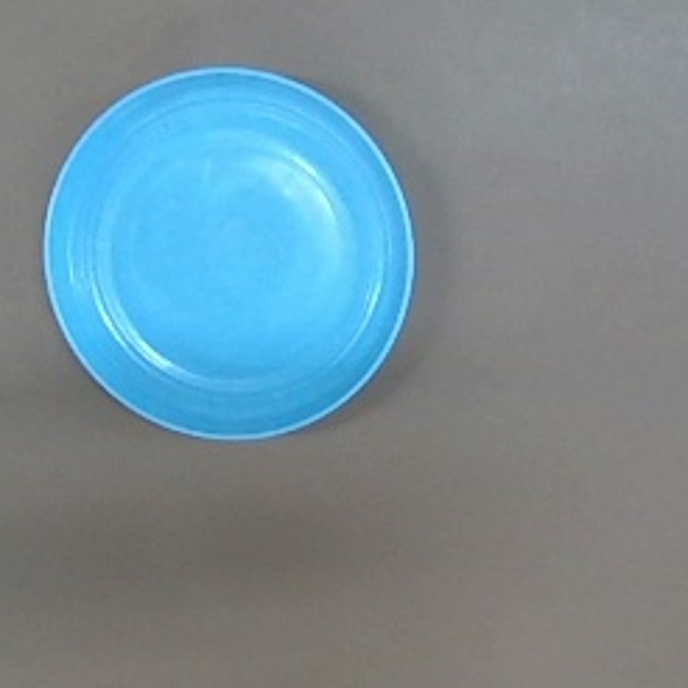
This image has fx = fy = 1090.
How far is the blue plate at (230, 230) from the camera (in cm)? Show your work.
True size ≈ 19.7 cm
Edge pixels: (229, 68), (229, 437)
Size in the image = 437 − 68 = 369 px
Distance from the camera = focal length × true size ÷ size in the image = 1090 × 19.7 ÷ 369 = 58.2 cm
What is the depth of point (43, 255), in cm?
60.6
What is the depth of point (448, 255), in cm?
59.8
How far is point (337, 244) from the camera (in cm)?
59.5
